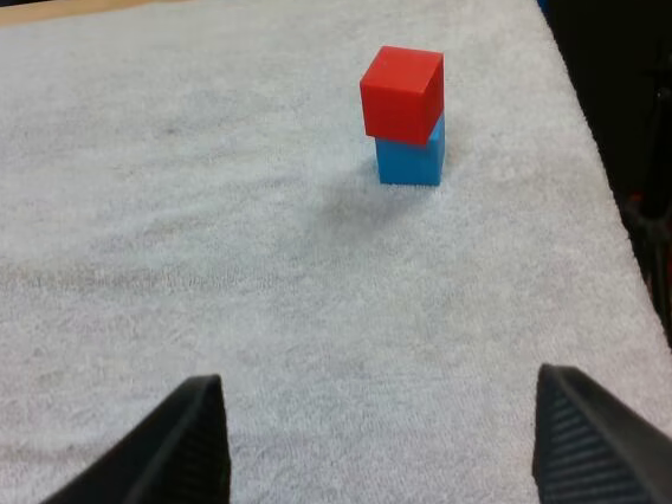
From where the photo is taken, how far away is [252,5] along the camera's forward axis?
658 mm

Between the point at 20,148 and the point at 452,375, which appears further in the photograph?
the point at 20,148

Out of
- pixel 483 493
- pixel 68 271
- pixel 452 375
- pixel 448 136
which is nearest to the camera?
pixel 483 493

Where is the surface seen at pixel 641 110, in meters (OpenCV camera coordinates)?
(0.480, -0.222, 1.143)

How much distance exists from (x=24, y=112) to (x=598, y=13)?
0.804 metres

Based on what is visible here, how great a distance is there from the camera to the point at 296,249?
447mm

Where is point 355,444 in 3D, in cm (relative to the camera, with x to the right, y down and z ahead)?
(1.0, 9.5, 35.2)

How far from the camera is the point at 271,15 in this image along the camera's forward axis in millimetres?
642

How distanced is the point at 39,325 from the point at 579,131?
366 mm

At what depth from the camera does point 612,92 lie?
3.714 ft

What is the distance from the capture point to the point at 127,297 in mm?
436

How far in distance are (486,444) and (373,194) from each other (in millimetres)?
188

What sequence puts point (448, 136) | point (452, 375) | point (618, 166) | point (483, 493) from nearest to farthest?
point (483, 493)
point (452, 375)
point (448, 136)
point (618, 166)

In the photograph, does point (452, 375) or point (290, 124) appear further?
point (290, 124)

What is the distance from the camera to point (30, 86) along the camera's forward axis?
61.0cm

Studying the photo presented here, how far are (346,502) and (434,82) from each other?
0.799ft

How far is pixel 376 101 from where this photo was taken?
0.429 meters

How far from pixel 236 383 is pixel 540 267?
18.4 cm

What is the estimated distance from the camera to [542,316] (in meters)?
0.391

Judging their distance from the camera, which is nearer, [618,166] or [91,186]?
[91,186]

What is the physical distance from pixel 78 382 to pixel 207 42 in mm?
341

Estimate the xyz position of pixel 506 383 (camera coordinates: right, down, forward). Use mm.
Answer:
(87, 67, 365)

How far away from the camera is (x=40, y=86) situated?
1.994ft
